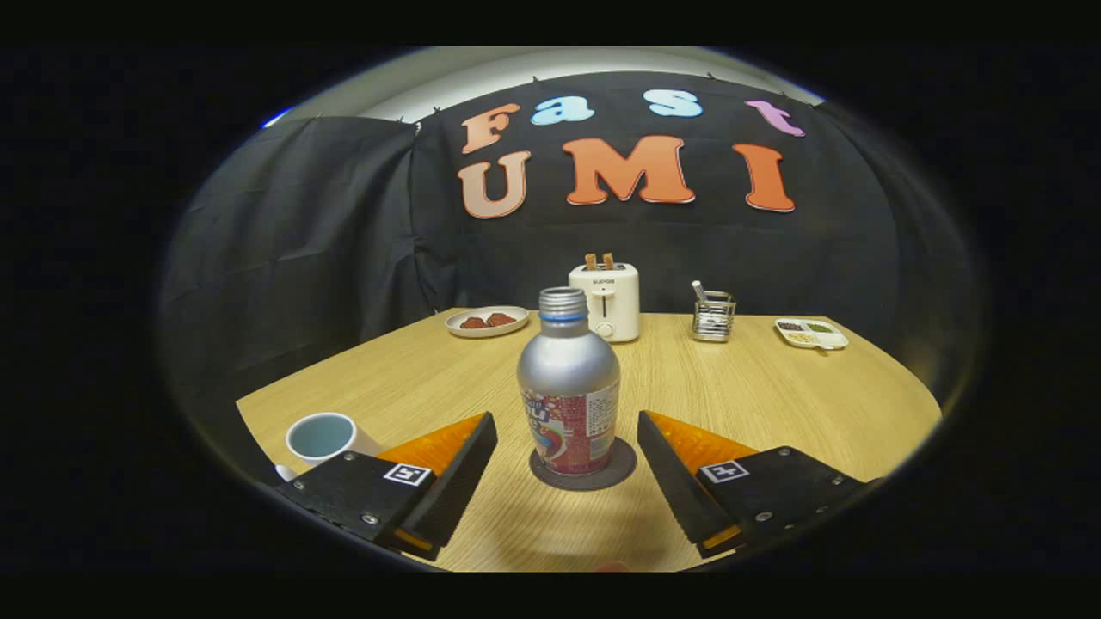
In terms of width, is the bottle larger than 0.04 m?
a. No
b. Yes
b.
The round coaster seen at <617, 471> remains still. In the picture, must the bottle travel down or up to get to it?
a. down
b. up
a.
